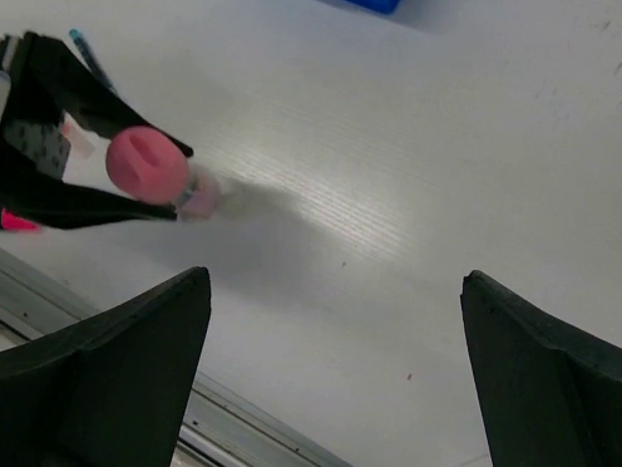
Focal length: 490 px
[request] Is the camera closer to pixel [360, 136] than to the cylinder seen at [148, 163]? (yes/no)
[reply] no
[request] Camera-to-pixel [353, 200] range?
[reply] 409 mm
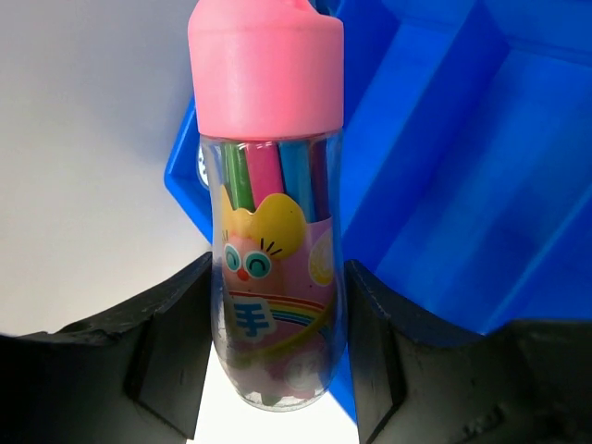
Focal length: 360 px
[request] Is the camera closer to the pink cap seen at [268, 83] than to pixel [220, 331]? (yes/no)
[reply] yes
[request] Camera-to-pixel [3, 109] range?
[reply] 225 mm
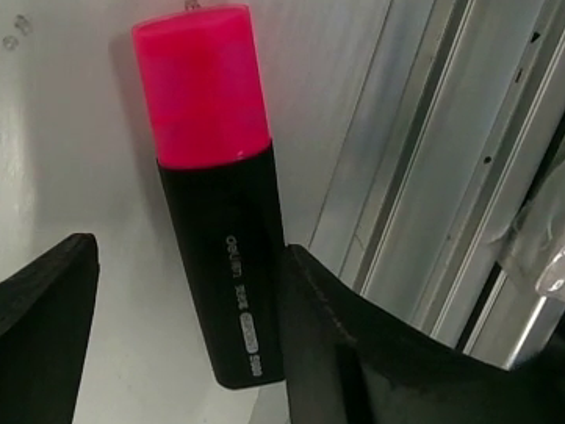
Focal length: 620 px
[request] Is the camera closer to pixel [125, 11] than to the metal rail seen at [490, 116]? (yes/no)
[reply] yes
[request] Camera-to-pink-black highlighter seen at [216, 210] range?
[reply] 145 mm
